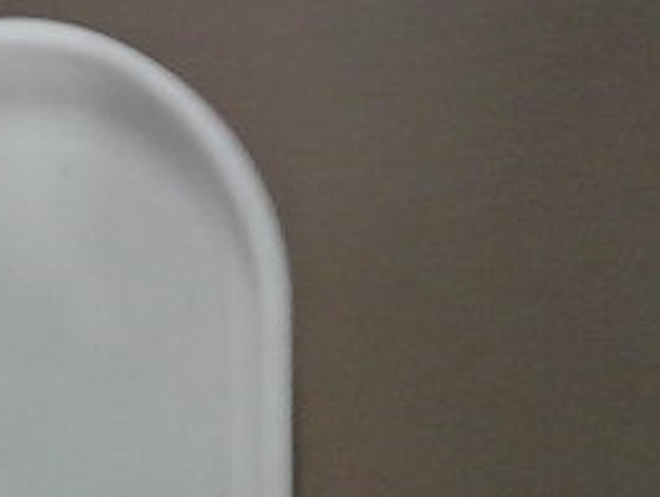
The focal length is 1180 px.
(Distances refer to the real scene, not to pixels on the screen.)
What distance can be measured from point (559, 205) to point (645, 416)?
0.034 meters

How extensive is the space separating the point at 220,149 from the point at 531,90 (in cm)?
4.7

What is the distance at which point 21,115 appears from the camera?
178 millimetres

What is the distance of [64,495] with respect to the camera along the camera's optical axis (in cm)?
18.2

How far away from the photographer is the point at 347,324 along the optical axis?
187mm

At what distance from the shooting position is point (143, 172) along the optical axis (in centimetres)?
17.8

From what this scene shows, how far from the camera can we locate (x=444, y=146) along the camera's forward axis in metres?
0.182

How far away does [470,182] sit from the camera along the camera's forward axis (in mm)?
182

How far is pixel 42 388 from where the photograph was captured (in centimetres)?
18.1

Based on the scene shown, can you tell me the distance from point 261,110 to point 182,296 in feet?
0.103

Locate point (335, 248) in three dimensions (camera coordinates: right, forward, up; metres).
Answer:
(0.001, 0.185, 0.000)

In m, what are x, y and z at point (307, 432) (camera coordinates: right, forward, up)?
(-0.004, 0.190, -0.029)

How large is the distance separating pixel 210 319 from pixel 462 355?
0.039 metres

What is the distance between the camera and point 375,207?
18.4 centimetres

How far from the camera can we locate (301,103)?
0.182 metres

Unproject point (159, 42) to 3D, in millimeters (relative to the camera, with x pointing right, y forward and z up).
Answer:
(-27, 182, 32)
